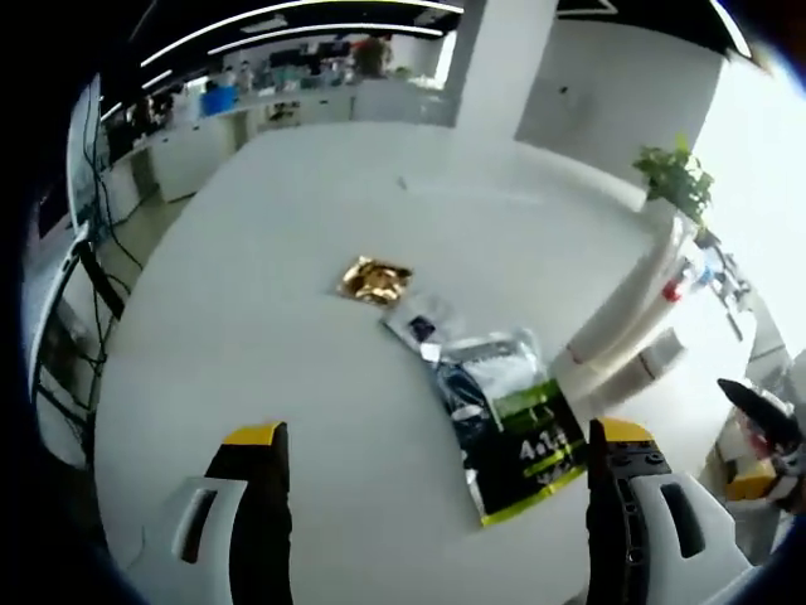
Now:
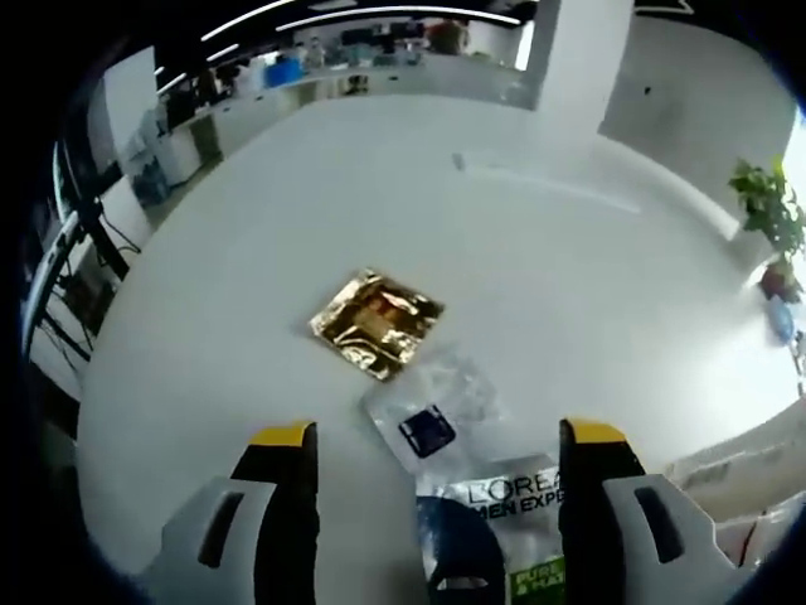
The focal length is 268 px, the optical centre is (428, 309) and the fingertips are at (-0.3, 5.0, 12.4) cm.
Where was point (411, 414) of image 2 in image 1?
[410, 320]
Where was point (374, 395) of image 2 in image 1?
[387, 316]
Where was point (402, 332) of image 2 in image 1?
[393, 285]
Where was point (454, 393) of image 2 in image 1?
[430, 310]
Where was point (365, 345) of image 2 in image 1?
[374, 294]
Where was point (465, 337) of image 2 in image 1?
[429, 283]
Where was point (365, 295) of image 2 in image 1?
[366, 269]
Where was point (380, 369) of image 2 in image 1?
[386, 303]
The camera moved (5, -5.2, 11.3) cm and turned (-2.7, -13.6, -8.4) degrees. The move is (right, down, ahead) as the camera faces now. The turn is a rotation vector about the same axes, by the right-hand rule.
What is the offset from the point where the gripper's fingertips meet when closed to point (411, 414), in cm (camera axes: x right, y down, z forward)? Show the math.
Match in image 1: (410, 320)
Lens distortion: small
Without the rotation = (410, 320) rotated by (2.7, 13.6, 8.4) degrees = (473, 309)
Disparity in y = 309 - 414 = -105 px
Pixels from centre = 309 - 309 = 0 px
Depth = (focal length * move down - pixels from centre * move ahead) / disparity = (268 * (-5.2) - 0 * 11.3) / (-105) = (-1393.6 - 0) / (-105) = -1393.6 / (-105) = 13.3 cm
Right of the camera ≈ -0.9 cm
Down from the camera ≈ 5.4 cm
From the fingertips = (right, down, depth) - fingertips = (-0.9, 5.4, 13.3) - (-0.3, 5.0, 12.4) = (-0.6, 0.4, 0.9) cm
Between the fingers? maybe
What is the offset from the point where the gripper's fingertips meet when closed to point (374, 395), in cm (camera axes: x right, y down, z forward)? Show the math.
Match in image 1: (387, 316)
Lens distortion: small
Without the rotation = (387, 316) rotated by (2.7, 13.6, 8.4) degrees = (451, 302)
Disparity in y = 302 - 395 = -93 px
Pixels from centre = 302 - 309 = -7 px
Depth = (focal length * move down - pixels from centre * move ahead) / disparity = (268 * (-5.2) - (-7) * 11.3) / (-93) = (-1393.6 - (-79.1)) / (-93) = -1314.5 / (-93) = 14.1 cm
Right of the camera ≈ -3.0 cm
Down from the camera ≈ 4.7 cm
From the fingertips = (right, down, depth) - fingertips = (-3.0, 4.7, 14.1) - (-0.3, 5.0, 12.4) = (-2.7, -0.3, 1.7) cm
Between the fingers? no
